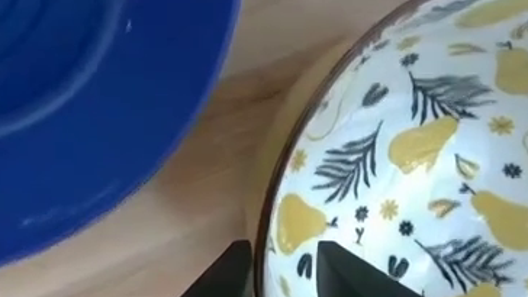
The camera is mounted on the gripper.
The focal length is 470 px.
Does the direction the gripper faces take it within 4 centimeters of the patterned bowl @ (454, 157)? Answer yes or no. no
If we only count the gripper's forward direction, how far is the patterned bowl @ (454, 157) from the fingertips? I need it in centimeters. 5.3 centimeters
